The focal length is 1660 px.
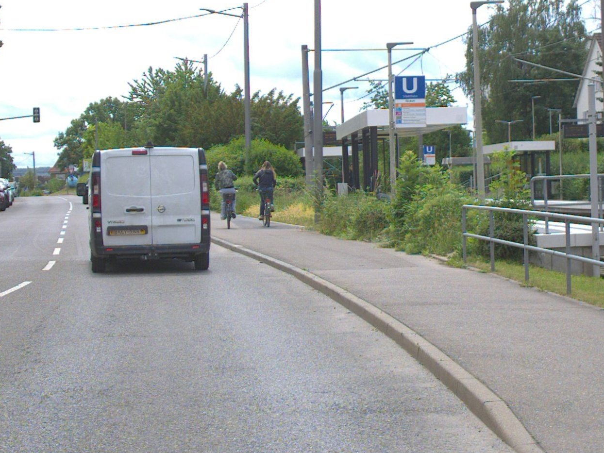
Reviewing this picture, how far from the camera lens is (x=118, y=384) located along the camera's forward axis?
465 inches

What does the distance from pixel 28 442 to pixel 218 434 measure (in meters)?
1.10

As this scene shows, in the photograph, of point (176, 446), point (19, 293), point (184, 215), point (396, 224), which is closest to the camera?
point (176, 446)

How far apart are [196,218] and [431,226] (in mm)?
6792

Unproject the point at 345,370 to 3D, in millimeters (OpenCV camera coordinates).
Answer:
(326, 1077, 12564)

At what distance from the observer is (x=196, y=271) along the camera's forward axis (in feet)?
84.3

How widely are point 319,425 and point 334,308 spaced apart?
8220 millimetres

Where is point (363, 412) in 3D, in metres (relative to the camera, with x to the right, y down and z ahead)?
(0.39, 1.16, 10.50)

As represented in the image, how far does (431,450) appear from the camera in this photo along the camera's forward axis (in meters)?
9.10

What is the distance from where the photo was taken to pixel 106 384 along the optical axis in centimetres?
1177

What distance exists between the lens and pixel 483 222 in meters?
28.6

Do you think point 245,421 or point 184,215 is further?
point 184,215

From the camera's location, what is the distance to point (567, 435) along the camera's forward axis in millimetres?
9273

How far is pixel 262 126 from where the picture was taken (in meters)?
74.9

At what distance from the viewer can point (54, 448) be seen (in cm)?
916

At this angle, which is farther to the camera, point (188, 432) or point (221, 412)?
point (221, 412)

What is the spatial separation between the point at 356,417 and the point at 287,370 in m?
2.30

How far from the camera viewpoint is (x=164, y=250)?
24.7 metres

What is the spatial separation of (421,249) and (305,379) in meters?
17.0

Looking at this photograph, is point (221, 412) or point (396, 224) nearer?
point (221, 412)

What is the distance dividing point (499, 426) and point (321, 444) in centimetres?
113

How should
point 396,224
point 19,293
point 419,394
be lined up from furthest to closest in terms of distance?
1. point 396,224
2. point 19,293
3. point 419,394

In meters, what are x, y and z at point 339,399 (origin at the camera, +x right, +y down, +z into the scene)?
(0.24, 1.13, 10.93)
